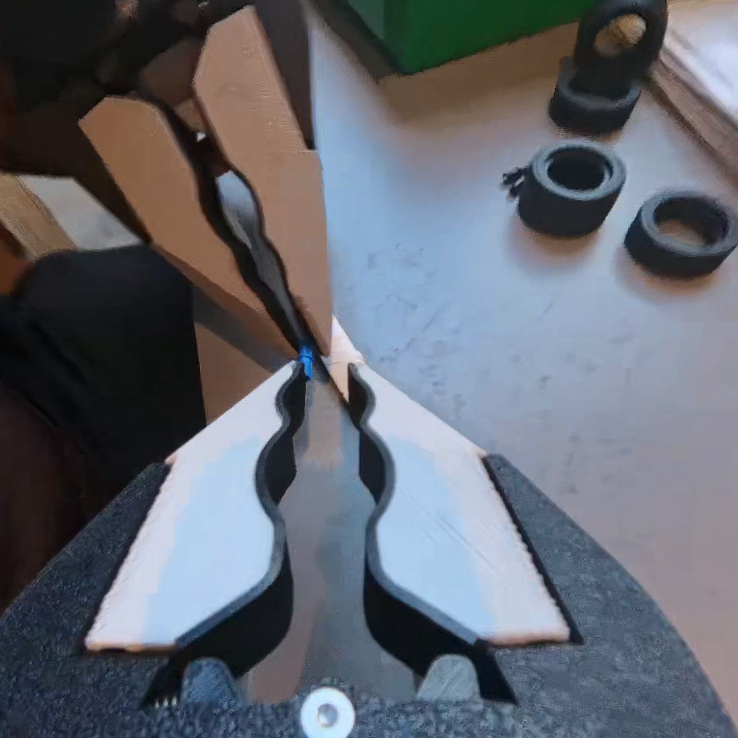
[request] Can you tell me which is farther away, the spot at x=273, y=243 or the spot at x=94, y=656? Answer in a sentence.
[reply] Between the spot at x=273, y=243 and the spot at x=94, y=656, the one lying at greater depth is the spot at x=273, y=243.
[request] checking depth order, the spot at x=518, y=453 or the spot at x=511, y=296 nearer the camera? Answer in a sentence.
[reply] Looking at the spot at x=518, y=453 and the spot at x=511, y=296, the camera sits closer to the spot at x=518, y=453.
[request] Does the camera see the spot at x=487, y=665 from a shorter distance than the spot at x=376, y=361?
[reply] Yes
[request] how far away is the spot at x=94, y=656 from the spot at x=511, y=296
A rough figure will do. Answer in a sentence.
[reply] Taking depth into account, the spot at x=511, y=296 and the spot at x=94, y=656 are 8 inches apart.
